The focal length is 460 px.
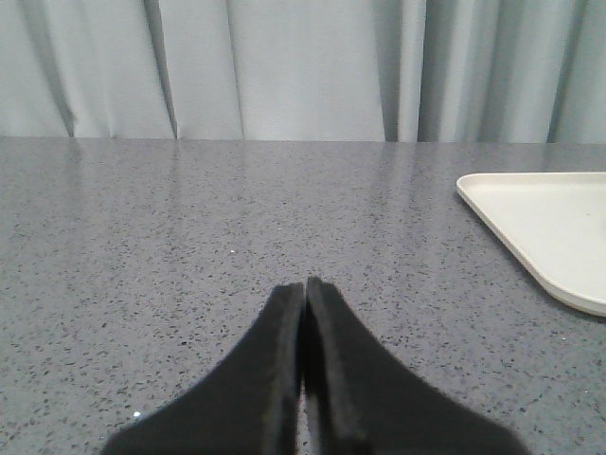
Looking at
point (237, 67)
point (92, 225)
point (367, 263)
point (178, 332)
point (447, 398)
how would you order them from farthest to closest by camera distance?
point (237, 67) > point (92, 225) > point (367, 263) > point (178, 332) > point (447, 398)

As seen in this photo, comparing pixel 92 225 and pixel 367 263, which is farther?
pixel 92 225

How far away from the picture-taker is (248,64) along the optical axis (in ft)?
1.932

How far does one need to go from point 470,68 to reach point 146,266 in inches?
18.88

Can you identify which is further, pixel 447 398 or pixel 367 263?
pixel 367 263

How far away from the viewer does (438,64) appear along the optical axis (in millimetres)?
605

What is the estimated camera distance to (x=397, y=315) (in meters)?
0.258

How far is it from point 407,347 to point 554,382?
0.215ft

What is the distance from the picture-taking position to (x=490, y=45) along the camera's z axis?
0.604m

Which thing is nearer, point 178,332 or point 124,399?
point 124,399

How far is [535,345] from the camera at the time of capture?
0.768 ft

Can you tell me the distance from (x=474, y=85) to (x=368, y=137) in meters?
0.155

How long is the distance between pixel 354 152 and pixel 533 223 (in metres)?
0.242

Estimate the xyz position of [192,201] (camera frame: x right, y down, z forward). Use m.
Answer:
(-0.099, -0.005, 0.414)

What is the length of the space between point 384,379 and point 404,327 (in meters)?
0.183

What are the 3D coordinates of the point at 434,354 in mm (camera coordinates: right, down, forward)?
(63, 72, 228)

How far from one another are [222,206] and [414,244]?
6.58 inches

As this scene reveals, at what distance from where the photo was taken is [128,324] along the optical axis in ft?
0.820

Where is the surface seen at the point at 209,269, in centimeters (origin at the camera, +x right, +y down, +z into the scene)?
(-6.2, 4.1, 30.3)

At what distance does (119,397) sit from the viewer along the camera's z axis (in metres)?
0.203

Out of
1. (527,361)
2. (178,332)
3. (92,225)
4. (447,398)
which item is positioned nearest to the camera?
(447,398)

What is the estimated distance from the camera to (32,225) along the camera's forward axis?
367 millimetres

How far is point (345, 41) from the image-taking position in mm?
562
